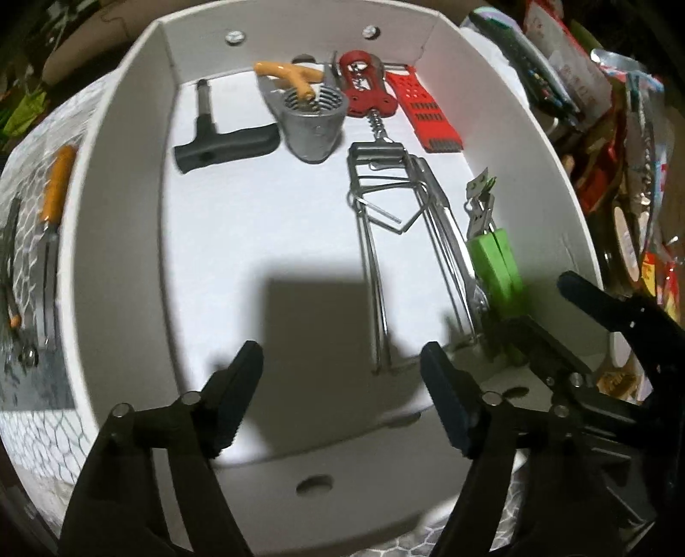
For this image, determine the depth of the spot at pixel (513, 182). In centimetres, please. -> 18.9 centimetres or so.
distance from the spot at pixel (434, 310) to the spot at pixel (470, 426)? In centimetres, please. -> Approximately 15.2 centimetres.
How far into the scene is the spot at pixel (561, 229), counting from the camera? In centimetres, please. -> I'd estimate 15.2 centimetres.
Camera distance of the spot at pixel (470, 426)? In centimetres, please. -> Approximately 6.2 centimetres.
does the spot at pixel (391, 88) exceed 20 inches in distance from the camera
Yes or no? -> No
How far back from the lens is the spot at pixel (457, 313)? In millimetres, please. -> I'd say 210 millimetres.
